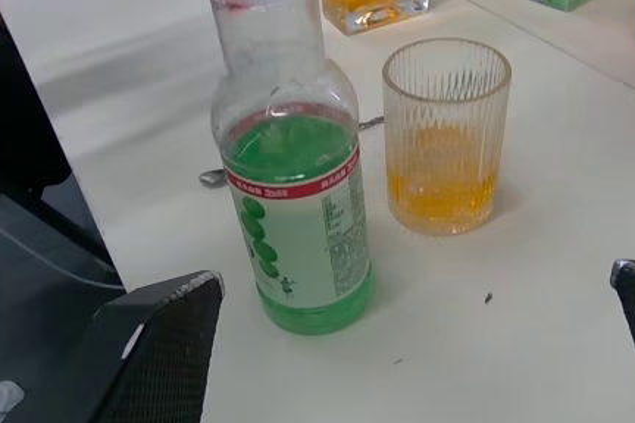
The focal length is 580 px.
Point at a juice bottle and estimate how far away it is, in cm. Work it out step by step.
Location: (284, 107)
Opposite edges: (211, 120), (356, 105)
Size in pixels = sqrt((356 - 211)**2 + (120 - 105)**2) = 146 px
True size ~ 5.9 cm
Depth = focal length * true size / size in pixels = 580 * 5.9 / 146 = 23.4 cm
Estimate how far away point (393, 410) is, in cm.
27.0
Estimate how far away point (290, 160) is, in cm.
22.7
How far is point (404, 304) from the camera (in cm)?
31.4
